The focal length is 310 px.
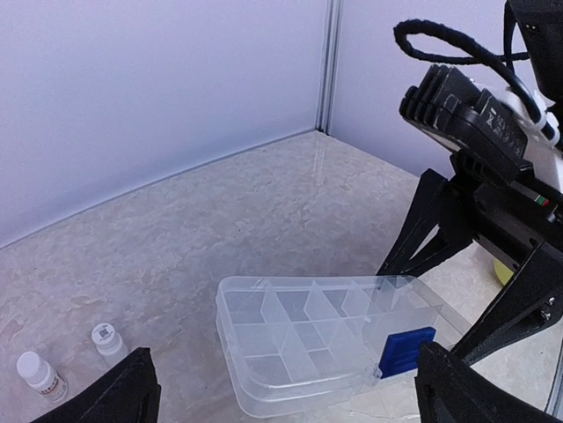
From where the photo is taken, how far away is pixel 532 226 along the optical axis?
0.361ft

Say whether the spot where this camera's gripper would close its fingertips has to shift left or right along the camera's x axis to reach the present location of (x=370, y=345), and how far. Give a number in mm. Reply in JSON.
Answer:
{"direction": "right", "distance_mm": 36}

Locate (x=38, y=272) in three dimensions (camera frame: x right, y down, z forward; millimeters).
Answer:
(-361, 90, 354)

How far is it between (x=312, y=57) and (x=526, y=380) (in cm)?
80.2

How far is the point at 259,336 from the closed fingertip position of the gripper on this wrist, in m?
0.02

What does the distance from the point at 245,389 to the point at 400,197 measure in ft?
1.77

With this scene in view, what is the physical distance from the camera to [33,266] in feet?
1.19

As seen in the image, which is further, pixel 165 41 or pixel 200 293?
pixel 165 41

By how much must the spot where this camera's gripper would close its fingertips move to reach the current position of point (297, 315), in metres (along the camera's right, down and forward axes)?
(0.005, -0.006, 0.035)

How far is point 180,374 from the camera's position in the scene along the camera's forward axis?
0.27m

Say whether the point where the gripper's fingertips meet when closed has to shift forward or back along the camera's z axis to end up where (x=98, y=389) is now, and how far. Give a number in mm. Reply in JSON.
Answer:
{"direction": "back", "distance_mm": 30}

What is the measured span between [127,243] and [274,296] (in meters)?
0.36

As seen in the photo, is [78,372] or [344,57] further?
[344,57]

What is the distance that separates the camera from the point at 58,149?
429mm

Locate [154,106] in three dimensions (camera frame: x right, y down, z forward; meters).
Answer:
(-0.239, -0.197, 0.525)

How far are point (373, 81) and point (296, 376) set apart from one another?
765 millimetres

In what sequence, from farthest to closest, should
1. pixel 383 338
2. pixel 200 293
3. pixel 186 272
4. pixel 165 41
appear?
pixel 165 41 → pixel 186 272 → pixel 200 293 → pixel 383 338

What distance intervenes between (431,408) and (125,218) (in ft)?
1.65

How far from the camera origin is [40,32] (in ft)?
1.03

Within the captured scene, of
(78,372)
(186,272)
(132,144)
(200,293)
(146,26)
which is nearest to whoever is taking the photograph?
(78,372)

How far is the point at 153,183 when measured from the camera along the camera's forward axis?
574mm

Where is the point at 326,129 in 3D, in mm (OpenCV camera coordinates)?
(130, -241, 890)

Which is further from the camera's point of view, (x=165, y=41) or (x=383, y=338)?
(x=165, y=41)

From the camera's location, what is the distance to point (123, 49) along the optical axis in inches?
16.96

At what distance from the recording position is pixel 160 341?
11.92 inches

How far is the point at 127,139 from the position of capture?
521 mm

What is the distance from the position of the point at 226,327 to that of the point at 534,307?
133mm
